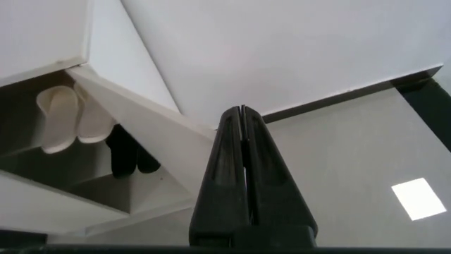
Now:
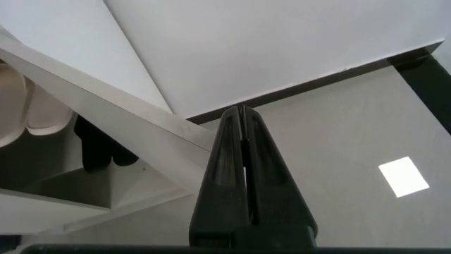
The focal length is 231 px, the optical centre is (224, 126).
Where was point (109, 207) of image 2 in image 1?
[129, 212]
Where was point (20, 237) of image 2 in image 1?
[46, 236]
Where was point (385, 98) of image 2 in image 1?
[388, 118]
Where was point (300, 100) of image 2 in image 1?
[307, 119]
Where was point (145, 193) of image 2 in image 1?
[161, 201]
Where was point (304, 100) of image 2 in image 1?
[310, 119]
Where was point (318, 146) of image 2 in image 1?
[324, 162]
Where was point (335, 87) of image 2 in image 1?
[340, 107]
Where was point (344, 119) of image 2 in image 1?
[348, 137]
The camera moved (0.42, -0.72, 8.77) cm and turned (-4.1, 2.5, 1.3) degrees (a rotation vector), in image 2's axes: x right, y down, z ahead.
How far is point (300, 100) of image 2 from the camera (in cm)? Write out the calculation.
Same point in image 1: (307, 119)
Lens distortion: small
Without the rotation = (307, 119) rotated by (4.1, -2.5, -1.3) degrees = (296, 101)
Parallax in x = 296 - 300 = -4 px, too small to triangulate
Estimated depth: about 110.2 cm
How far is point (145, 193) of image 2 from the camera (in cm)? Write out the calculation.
Same point in image 1: (161, 201)
Lens distortion: small
Without the rotation = (161, 201) rotated by (4.1, -2.5, -1.3) degrees = (153, 185)
Parallax in x = 153 - 145 = 8 px, too small to triangulate
Estimated depth: about 86.1 cm
